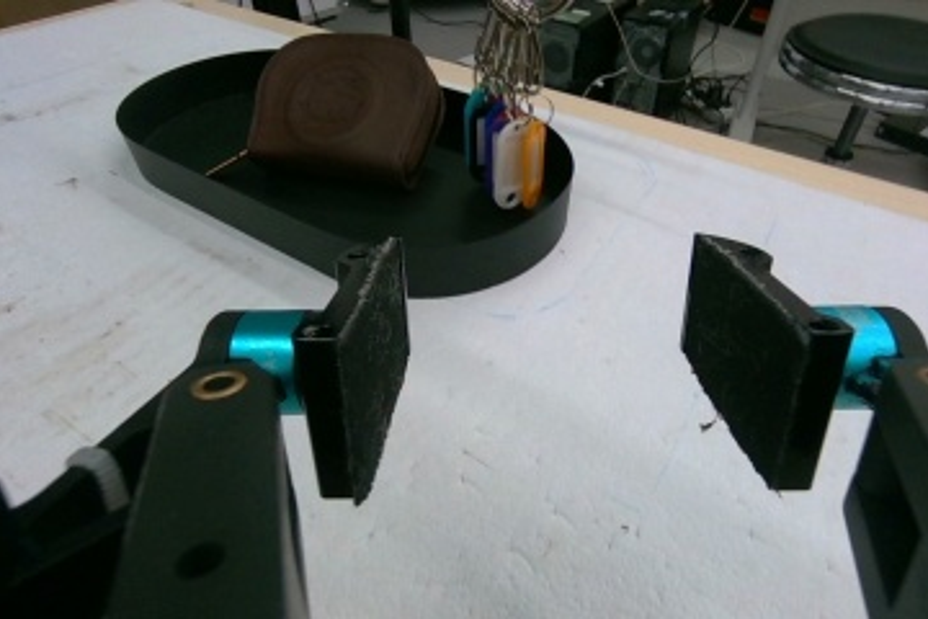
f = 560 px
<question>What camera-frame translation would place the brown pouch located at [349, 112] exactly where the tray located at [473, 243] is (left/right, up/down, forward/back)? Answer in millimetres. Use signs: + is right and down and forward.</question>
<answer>[73, 82, -70]</answer>
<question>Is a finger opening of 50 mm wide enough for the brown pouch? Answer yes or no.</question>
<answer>no</answer>
